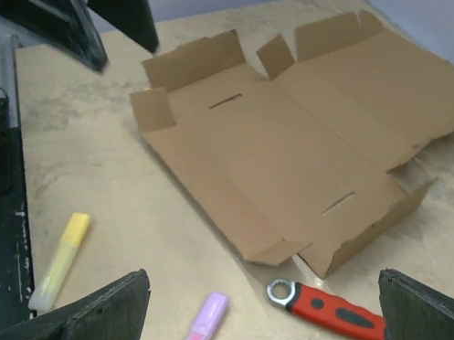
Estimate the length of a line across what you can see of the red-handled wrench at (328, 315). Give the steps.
Physical size: about 3.5 cm
Endpoints: (324, 327), (337, 296)
Size in the image = sqrt((337 - 324)^2 + (327 - 296)^2) = 34 px
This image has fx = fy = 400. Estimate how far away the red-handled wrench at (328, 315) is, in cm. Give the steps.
Distance from the camera = focal length * physical size / size in the image = 400 * 3.5 / 34 = 41.2 cm
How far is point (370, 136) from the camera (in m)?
0.595
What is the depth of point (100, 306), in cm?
10.2
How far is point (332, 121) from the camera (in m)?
0.614
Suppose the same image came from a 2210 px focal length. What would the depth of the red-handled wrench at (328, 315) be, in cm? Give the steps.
Distance from the camera = focal length * physical size / size in the image = 2210 * 3.5 / 34 = 227.5 cm
